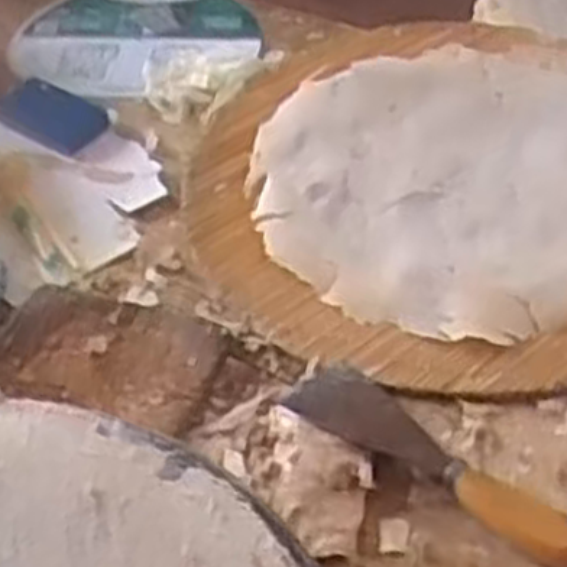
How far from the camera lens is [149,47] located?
3.740ft

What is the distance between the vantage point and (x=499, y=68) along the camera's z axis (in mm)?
1046

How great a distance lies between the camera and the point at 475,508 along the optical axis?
2.296 ft

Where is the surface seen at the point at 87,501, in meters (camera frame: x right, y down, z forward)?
(-0.089, 0.099, 0.535)

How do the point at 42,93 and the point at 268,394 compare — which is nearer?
the point at 268,394

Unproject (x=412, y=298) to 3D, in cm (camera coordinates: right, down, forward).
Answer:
(9.5, 1.1, 83.9)

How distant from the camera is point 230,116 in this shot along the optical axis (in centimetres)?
102.3

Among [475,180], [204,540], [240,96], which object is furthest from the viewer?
[240,96]

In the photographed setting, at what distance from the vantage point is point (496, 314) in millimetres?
822

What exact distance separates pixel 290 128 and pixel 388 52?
151 mm

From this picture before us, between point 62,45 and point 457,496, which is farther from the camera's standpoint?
point 62,45

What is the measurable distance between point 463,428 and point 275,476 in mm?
133

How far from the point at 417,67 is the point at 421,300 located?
311 millimetres

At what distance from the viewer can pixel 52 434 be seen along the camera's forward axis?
0.566m

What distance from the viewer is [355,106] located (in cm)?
100.9

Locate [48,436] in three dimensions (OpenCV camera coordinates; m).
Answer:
(-0.113, 0.073, 0.565)

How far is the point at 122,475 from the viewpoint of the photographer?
1.797 feet

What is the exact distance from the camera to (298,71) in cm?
107.5

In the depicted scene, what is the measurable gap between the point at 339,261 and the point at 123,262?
17.0 centimetres

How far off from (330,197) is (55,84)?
0.308m

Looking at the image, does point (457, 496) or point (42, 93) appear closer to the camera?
point (457, 496)

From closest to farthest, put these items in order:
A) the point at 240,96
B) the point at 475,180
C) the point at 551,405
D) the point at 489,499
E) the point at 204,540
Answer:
1. the point at 204,540
2. the point at 489,499
3. the point at 551,405
4. the point at 475,180
5. the point at 240,96

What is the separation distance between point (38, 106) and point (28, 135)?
1.17 inches
